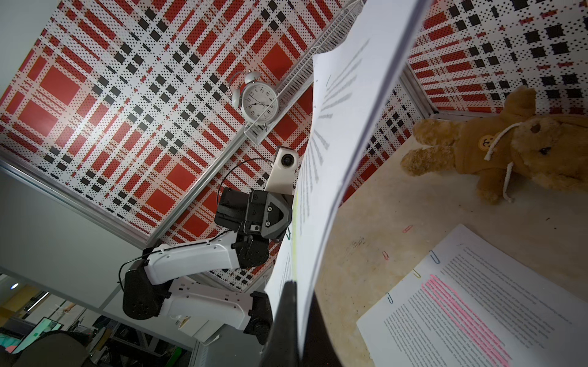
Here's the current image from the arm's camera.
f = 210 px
deeper of the point at x=370, y=264 and the point at x=303, y=42 = The point at x=303, y=42
the point at x=275, y=21 depth from viewpoint = 607mm
the point at x=206, y=42-the point at x=176, y=284 closer to camera = The point at x=176, y=284
camera range to the point at x=272, y=348 = 63mm
distance between the point at x=272, y=348 and the point at x=275, y=21 = 730mm
